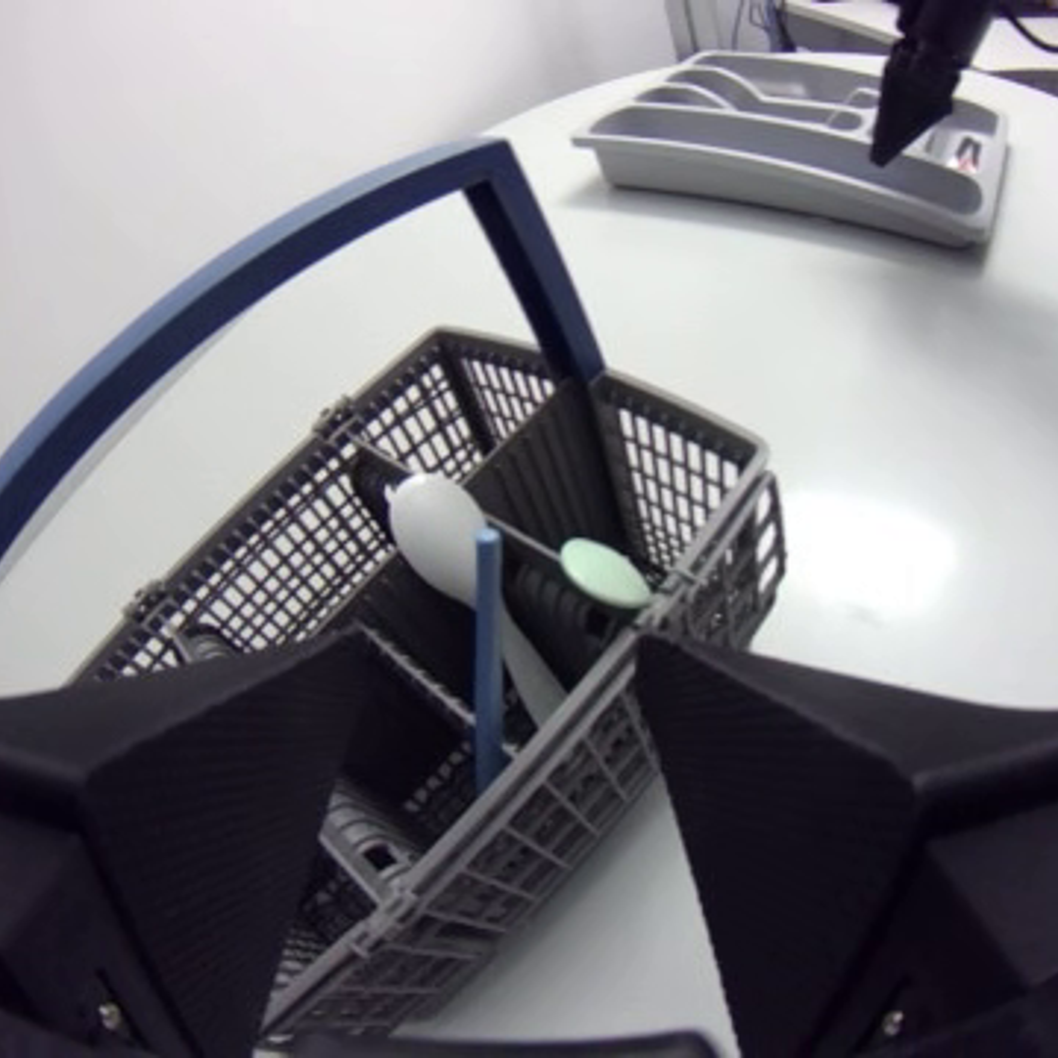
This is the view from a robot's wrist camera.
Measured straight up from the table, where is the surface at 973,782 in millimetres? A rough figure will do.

Roughly 205 mm.

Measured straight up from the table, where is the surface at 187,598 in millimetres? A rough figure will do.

Roughly 108 mm.

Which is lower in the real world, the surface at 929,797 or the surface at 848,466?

The surface at 848,466.

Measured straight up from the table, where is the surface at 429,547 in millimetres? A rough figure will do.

Roughly 118 mm.

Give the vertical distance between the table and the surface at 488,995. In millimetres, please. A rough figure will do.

Roughly 0 mm.

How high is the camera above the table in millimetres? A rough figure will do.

Roughly 261 mm.

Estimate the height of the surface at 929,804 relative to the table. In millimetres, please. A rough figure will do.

Roughly 206 mm.

